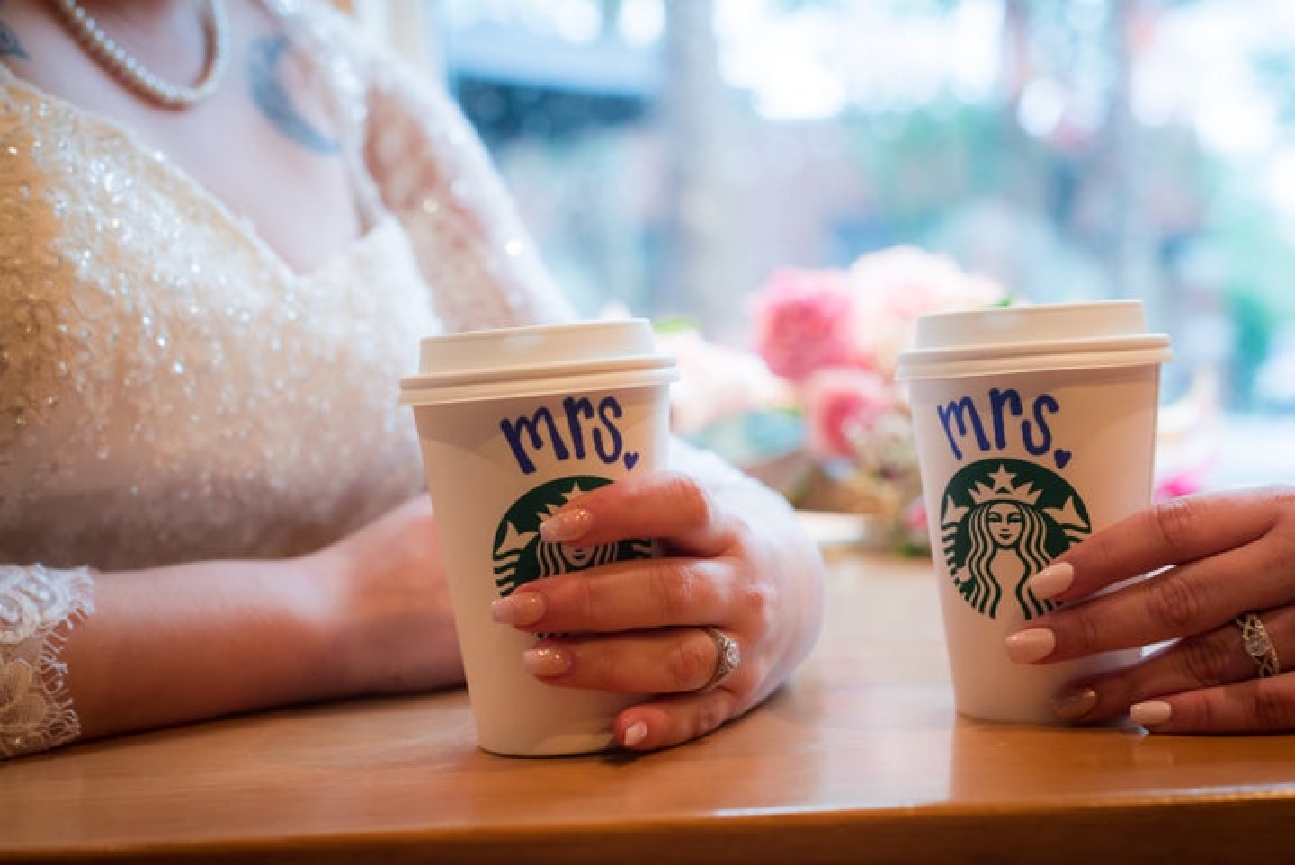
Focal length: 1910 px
grip width for the starbucks cup at x=524, y=475 = 7.6 centimetres
the white plastic lid at x=1033, y=340 length estimate = 8.7 centimetres
max dimension of the starbucks cup at x=524, y=475 = 14.0 centimetres
